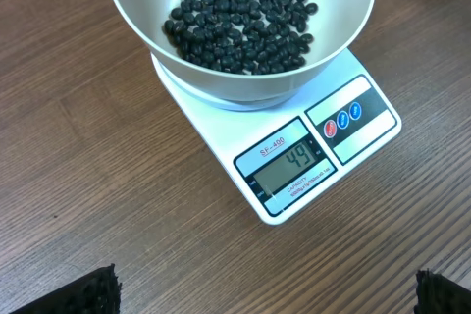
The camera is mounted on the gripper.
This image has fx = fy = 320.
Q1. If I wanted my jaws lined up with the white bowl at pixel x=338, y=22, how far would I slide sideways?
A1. right: 4.7cm

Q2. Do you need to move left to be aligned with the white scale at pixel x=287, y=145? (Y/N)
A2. N

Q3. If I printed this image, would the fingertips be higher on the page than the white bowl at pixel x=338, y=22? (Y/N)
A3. N

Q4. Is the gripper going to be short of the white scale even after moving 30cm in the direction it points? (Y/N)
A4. N

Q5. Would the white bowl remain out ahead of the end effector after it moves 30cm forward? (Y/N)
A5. N

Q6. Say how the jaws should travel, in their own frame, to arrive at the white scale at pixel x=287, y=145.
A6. right: 1.1cm, then down: 2.0cm, then forward: 17.1cm

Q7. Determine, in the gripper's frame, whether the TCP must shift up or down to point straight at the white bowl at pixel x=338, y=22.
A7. up

